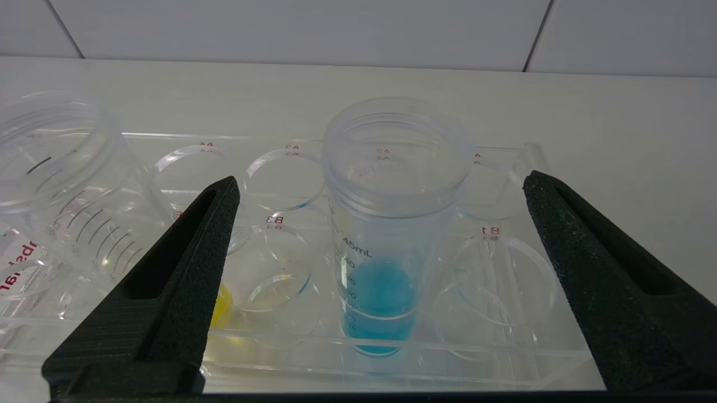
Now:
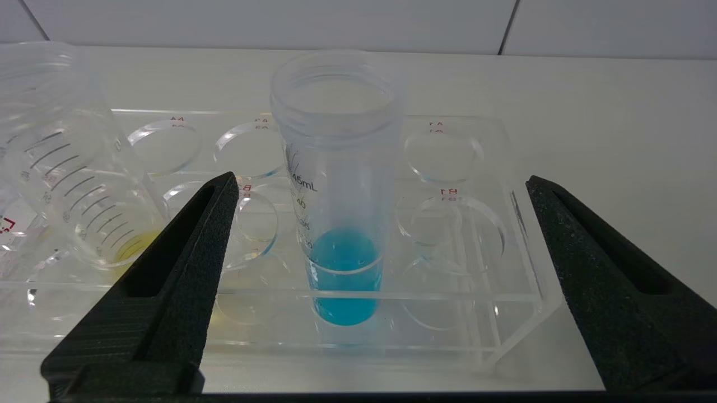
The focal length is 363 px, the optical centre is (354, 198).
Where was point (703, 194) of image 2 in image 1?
out of view
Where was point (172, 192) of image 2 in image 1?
hidden
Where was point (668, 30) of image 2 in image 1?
out of view
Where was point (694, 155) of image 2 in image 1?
out of view
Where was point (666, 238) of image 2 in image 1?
out of view
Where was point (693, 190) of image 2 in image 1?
out of view
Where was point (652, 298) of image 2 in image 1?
on the gripper
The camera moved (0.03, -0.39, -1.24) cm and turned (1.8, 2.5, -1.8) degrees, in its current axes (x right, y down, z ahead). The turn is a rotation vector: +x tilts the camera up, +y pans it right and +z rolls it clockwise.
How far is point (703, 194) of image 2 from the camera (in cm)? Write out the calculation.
Match in image 1: out of view, so can't triangulate
Depth by eye ≈ 22.6 cm
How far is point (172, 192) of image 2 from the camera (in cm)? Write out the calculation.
Match in image 1: hidden, so can't triangulate
Depth by eye ≈ 21.8 cm
